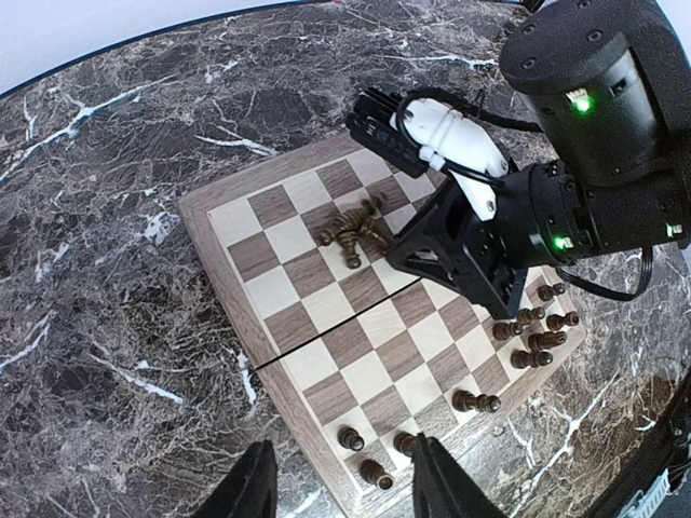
* **camera-to-spot at column 159, row 98 distance:** 0.318 m
* **the spot at column 66, row 360 distance to camera:** 0.236 m
* **3D distance between the spot at column 332, row 499 and the spot at column 511, row 488:** 0.174 m
* **Distance (the spot at column 130, row 157, the spot at column 66, row 360):** 0.187 m
